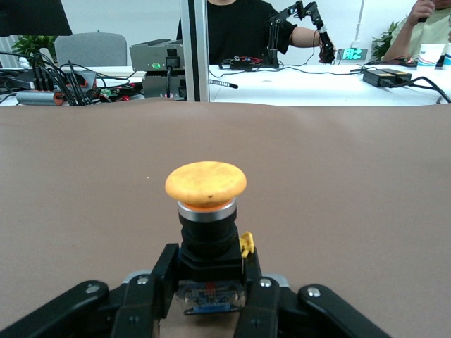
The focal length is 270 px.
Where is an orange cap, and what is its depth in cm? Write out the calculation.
Location: (206, 181)
Edges: (165, 185), (246, 185)
Size in the image = 246 - 165 = 81 px
Actual size ≈ 3.8 cm
Distance = focal length × actual size / size in the image = 270 × 3.8 / 81 = 12.7 cm
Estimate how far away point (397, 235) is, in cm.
20.8
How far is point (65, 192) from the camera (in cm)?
27.1
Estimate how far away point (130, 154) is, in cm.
34.8
